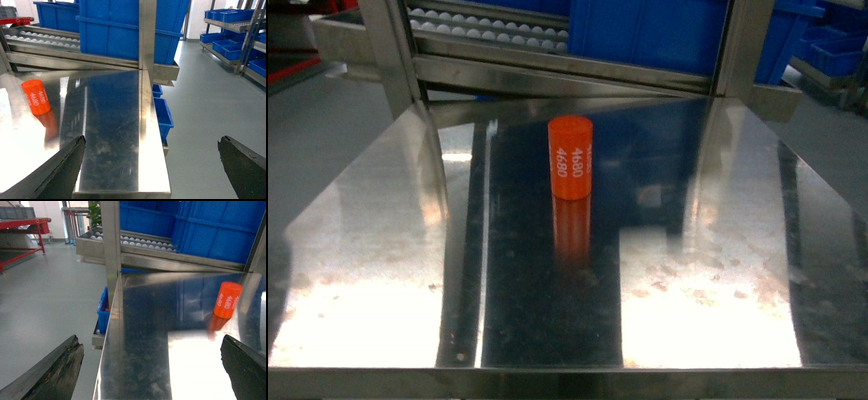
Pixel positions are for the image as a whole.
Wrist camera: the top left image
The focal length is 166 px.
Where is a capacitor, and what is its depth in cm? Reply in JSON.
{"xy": [36, 97], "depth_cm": 41.1}
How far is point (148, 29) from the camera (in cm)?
65.1
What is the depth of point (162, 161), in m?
0.306
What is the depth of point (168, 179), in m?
0.274
